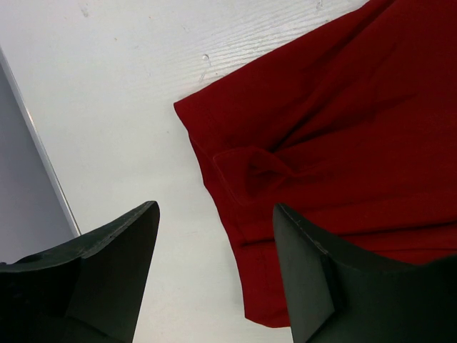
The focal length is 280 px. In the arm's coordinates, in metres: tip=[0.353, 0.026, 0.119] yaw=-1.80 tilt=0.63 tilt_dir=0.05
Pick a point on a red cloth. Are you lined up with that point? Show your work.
Red cloth: pixel (335, 126)
Spot straight below the gripper: (234, 176)
Offset right in the image: about 0.073 m
Offset up in the image: about 0.035 m
Image right, in the arm's axes = (cos(yaw), sin(yaw)) = (cos(-1.80), sin(-1.80)) = (-0.227, -0.974)
Image up, in the arm's axes = (-sin(yaw), cos(yaw)) = (0.974, -0.227)
Move = offset right * image right + offset up * image up = 0.073 * (-0.227, -0.974) + 0.035 * (0.974, -0.227) = (0.018, -0.079) m
New position = tip + move = (0.353, 0.026) + (0.018, -0.079) = (0.371, -0.053) m
Distance to move = sqrt(0.018^2 + (-0.079)^2) = 0.081 m
Lined up (within 0.02 m)? 0.081 >= 0.02, so no
